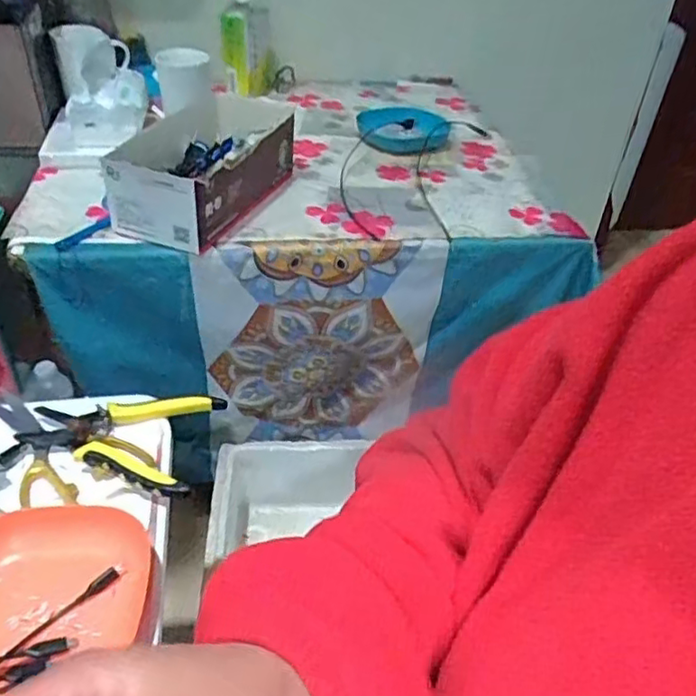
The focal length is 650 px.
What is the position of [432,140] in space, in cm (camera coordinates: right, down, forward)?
(13.1, -32.2, 100.7)

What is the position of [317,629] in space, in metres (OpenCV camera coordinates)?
(-0.012, 0.113, 0.261)

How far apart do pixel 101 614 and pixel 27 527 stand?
3.32 inches

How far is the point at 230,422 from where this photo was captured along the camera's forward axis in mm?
994

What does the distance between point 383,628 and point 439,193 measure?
0.716 meters

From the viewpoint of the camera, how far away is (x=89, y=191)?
0.809 meters

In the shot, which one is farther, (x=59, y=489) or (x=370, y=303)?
(x=370, y=303)

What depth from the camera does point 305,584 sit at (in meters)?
0.275

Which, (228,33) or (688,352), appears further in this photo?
(228,33)

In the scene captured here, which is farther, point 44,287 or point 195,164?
point 195,164

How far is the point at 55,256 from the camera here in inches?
28.90

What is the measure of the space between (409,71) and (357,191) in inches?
14.92

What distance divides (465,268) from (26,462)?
562 mm

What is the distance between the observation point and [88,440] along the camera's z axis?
1.791 feet

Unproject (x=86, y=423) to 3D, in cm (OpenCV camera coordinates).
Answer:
(-22.2, 6.4, 55.1)

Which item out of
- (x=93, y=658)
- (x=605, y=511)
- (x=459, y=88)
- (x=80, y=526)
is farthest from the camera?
(x=459, y=88)

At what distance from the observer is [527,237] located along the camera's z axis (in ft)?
2.734

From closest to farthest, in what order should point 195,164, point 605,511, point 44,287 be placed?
point 605,511 → point 44,287 → point 195,164

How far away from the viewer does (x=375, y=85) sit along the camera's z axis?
119.0 cm

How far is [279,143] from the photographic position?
845 mm

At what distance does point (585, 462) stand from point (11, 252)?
67.4 centimetres

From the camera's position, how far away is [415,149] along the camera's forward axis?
98.4cm

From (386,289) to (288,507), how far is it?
1.461 ft
